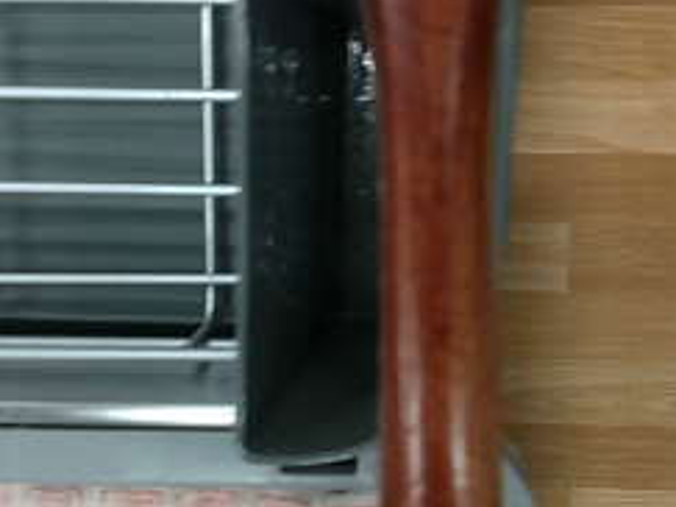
- From where this photo was taken, how far away is pixel (12,227) in centimeters?
= 30.7
- Compute the depth of pixel (518,185) in camera coordinates. [centimeters]
= 32.4
- Identify the one closer to the camera: pixel (365,188) or pixel (332,500).
= pixel (332,500)
- For this photo, is pixel (182,374) or pixel (577,20) closer to the camera?
= pixel (182,374)
